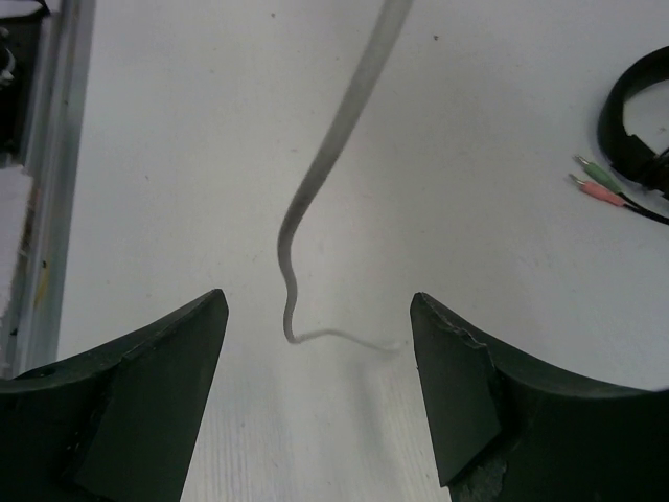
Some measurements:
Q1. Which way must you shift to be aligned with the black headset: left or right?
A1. Right

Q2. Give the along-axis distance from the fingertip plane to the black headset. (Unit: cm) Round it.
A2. 17 cm

